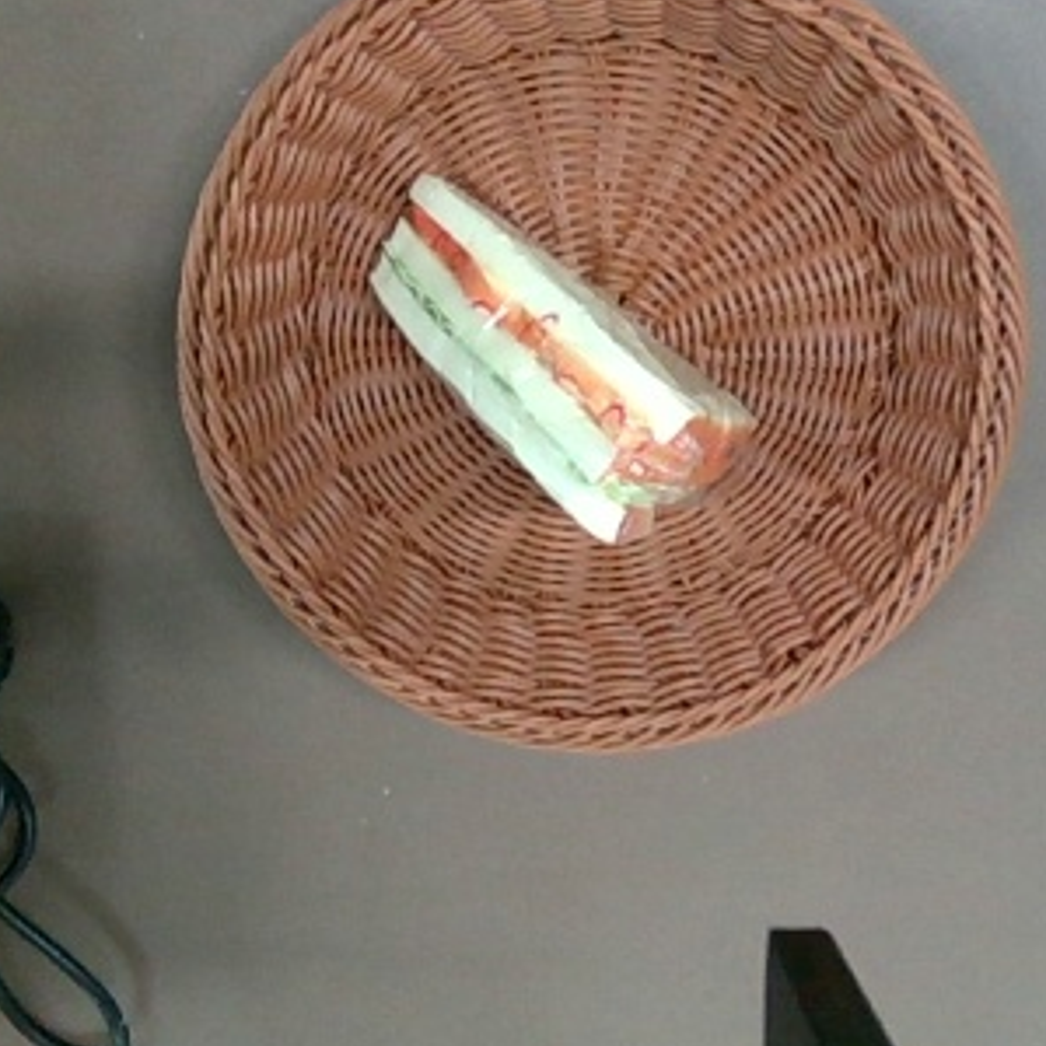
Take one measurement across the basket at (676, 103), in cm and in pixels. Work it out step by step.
Physical size ≈ 29.0 cm
Edge pixels: (180, 332), (1023, 332)
Size in pixels = 1023 - 180 = 843 px
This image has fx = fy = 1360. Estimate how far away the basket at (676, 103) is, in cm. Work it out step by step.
Depth = focal length · physical size / size in pixels = 1360 · 29.0 / 843 = 46.8 cm
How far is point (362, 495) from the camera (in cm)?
52.5
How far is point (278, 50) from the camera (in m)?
0.502
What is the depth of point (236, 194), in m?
0.458
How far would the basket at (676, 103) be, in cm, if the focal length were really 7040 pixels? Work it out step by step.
Depth = focal length · physical size / size in pixels = 7040 · 29.0 / 843 = 242.2 cm
